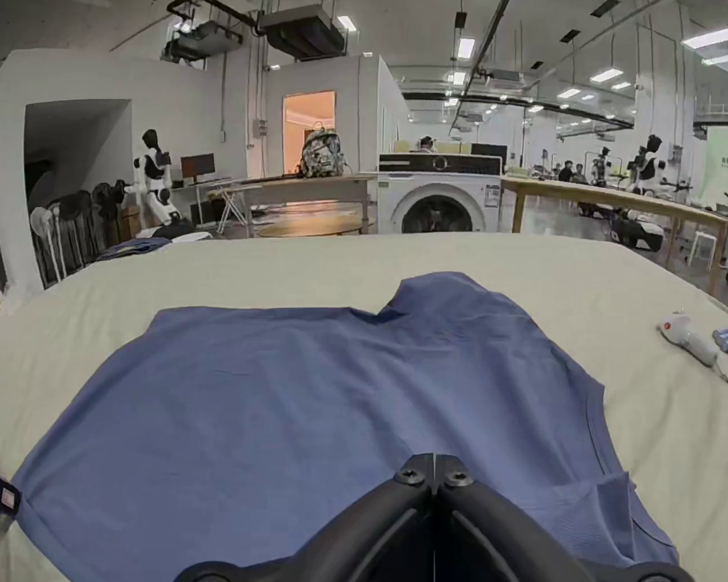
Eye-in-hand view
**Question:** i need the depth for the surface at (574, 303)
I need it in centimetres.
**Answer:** 48.3

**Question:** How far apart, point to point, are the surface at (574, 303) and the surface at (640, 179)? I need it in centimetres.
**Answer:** 421.7

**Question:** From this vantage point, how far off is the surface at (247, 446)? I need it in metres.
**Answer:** 0.275

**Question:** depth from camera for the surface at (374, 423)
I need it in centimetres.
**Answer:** 29.2

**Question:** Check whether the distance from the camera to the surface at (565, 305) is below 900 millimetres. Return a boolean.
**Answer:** True

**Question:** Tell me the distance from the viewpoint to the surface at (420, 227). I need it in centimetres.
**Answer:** 157.3

